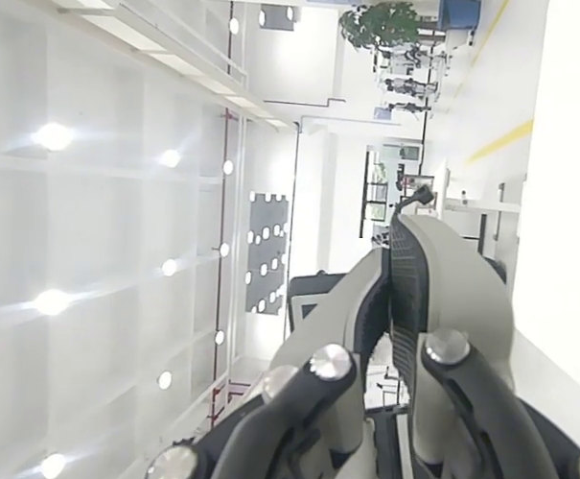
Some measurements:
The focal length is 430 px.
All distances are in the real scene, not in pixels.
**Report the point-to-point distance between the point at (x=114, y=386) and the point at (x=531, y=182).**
Estimated: 6.77 metres.

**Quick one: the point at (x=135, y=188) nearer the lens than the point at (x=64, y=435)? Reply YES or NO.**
NO

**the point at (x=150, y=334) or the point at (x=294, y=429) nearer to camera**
I'd say the point at (x=294, y=429).

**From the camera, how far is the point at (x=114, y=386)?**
The camera is 6.50 metres from the point at (x=114, y=386).

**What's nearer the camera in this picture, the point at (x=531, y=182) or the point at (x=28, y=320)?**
I'd say the point at (x=531, y=182).

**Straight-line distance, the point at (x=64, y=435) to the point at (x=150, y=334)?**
I get 1.60 metres.

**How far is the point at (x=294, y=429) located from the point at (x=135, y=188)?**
About 7.08 metres.

